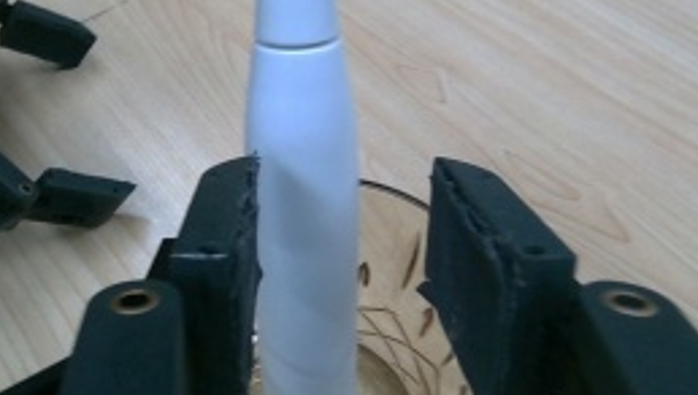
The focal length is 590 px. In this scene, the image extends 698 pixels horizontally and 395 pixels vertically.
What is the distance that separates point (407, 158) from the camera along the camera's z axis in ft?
0.884

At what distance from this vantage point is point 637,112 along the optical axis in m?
0.291

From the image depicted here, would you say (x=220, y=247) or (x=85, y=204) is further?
(x=85, y=204)

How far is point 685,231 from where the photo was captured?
0.848ft

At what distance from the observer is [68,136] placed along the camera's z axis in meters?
0.265

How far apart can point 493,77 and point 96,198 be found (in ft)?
0.642

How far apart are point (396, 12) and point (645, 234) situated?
0.163 m

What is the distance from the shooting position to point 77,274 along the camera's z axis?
0.754ft

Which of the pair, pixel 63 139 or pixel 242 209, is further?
pixel 63 139

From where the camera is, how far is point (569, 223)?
0.842 feet

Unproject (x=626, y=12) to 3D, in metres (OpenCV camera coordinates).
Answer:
(0.149, -0.101, 0.328)

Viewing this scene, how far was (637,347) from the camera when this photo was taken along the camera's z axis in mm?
66

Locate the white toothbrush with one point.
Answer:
(301, 179)

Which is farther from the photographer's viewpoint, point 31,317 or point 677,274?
point 677,274

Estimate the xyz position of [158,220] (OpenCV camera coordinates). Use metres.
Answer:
(-0.082, 0.010, 0.245)

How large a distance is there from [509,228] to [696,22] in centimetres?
30.9

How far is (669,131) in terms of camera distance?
28.6cm

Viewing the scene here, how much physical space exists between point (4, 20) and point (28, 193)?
10.9 centimetres
